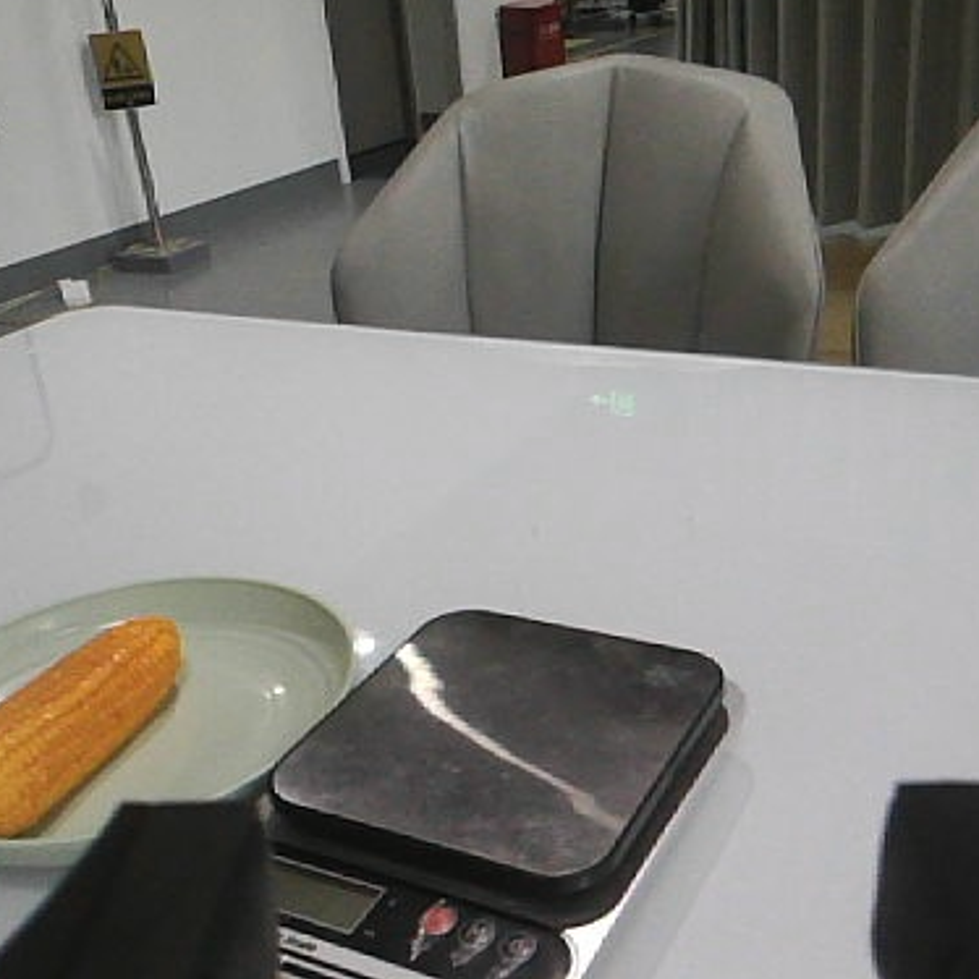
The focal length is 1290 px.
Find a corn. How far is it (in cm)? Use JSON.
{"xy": [37, 747], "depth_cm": 49.5}
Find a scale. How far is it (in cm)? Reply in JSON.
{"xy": [467, 823], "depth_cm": 43.7}
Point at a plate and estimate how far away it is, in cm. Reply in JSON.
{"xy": [270, 655], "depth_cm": 59.9}
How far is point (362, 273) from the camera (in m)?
1.276
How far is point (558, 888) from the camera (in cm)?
41.2
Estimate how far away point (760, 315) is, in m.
1.152
